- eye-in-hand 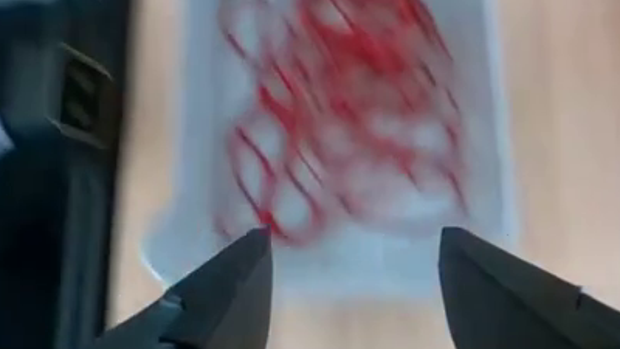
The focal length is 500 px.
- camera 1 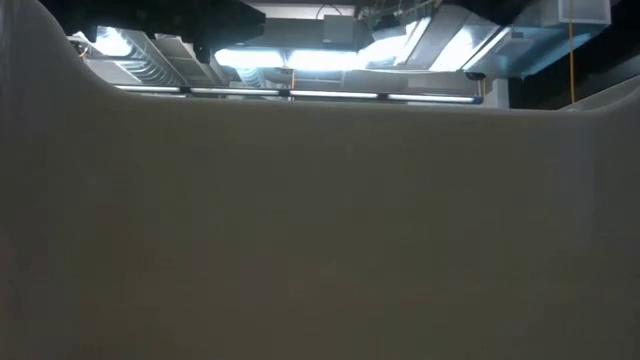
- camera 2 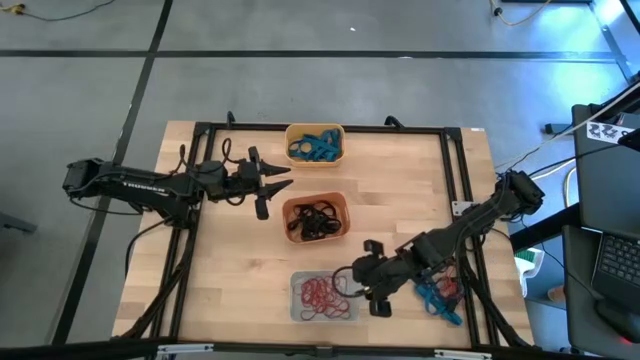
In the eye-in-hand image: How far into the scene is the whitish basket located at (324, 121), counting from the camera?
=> From where the picture was taken, the whitish basket located at (324, 121) is about 26.8 cm away.
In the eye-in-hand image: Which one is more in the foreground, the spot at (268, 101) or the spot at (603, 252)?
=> Comparing the spot at (268, 101) and the spot at (603, 252), the smaller distance from the camera belongs to the spot at (603, 252).
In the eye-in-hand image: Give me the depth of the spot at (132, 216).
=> The spot at (132, 216) is at a depth of 28.4 cm.
